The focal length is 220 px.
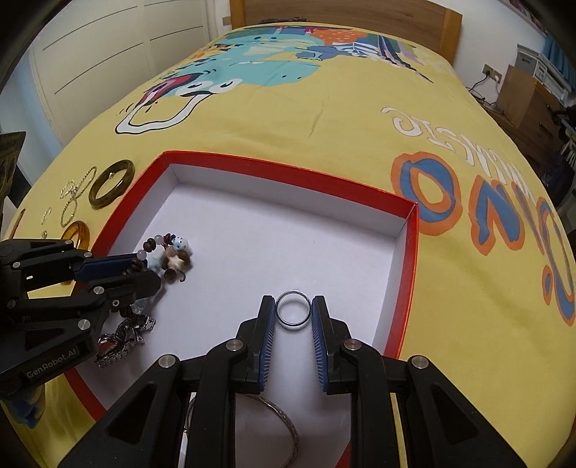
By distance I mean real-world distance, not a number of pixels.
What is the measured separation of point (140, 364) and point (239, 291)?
0.302 ft

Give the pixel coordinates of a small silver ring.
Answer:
(293, 309)

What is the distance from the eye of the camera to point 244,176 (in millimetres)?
152

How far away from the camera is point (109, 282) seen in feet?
0.307

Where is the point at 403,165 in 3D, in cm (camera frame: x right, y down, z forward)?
(10.9, -8.0, 19.1)

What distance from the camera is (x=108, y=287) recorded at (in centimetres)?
9.3

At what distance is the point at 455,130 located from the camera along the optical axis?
0.870 ft

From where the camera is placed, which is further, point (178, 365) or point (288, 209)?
point (288, 209)

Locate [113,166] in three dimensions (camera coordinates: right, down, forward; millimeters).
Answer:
(-242, -107, 210)

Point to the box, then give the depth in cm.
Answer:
[288,170], 13.5 cm

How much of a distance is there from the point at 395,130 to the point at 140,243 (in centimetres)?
30.4

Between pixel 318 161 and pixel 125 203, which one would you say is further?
pixel 318 161

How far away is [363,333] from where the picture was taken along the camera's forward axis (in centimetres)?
11.8

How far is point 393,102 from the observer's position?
0.967 feet

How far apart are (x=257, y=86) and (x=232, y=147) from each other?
0.203 metres

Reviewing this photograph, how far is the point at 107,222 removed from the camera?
0.411 feet

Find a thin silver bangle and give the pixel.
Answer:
[284, 424]

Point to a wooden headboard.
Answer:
(345,17)

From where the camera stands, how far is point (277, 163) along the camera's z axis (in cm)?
13.5

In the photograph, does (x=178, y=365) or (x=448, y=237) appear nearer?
(x=178, y=365)

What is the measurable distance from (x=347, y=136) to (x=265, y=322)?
0.675 ft
